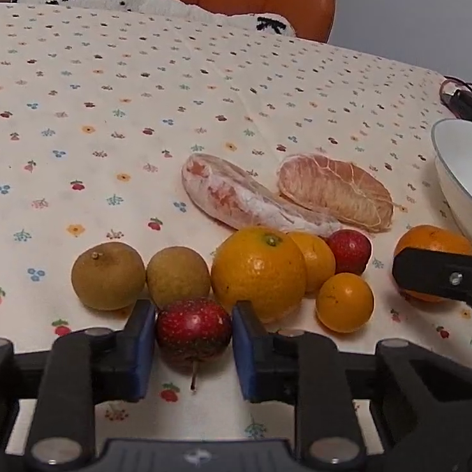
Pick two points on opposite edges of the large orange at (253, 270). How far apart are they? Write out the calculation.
Real span ≈ 3.8 cm
Edges: (214, 257), (305, 289)
Span in pixels = √((305 − 214)² + (289 − 257)²) = 96 px
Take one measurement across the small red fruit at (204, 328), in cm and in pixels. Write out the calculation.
Real span ≈ 2.5 cm
Edges: (167, 358), (226, 312)
Span in pixels = √((226 − 167)² + (358 − 312)²) = 75 px
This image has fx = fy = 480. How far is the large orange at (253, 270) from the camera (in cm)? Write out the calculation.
Depth = focal length × real span / span in pixels = 480 × 3.8 / 96 = 19.0 cm
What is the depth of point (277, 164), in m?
0.293
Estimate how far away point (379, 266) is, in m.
0.235
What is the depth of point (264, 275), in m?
0.173
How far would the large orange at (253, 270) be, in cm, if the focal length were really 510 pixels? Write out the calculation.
Depth = focal length × real span / span in pixels = 510 × 3.8 / 96 = 20.2 cm
